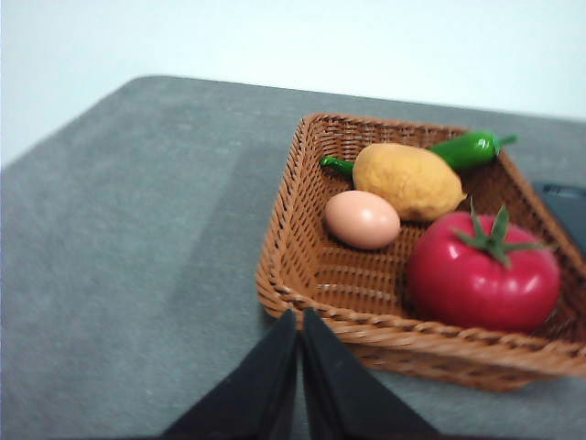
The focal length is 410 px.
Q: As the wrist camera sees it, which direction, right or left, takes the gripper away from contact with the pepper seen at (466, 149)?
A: Left
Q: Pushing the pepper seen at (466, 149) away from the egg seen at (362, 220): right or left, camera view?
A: Right
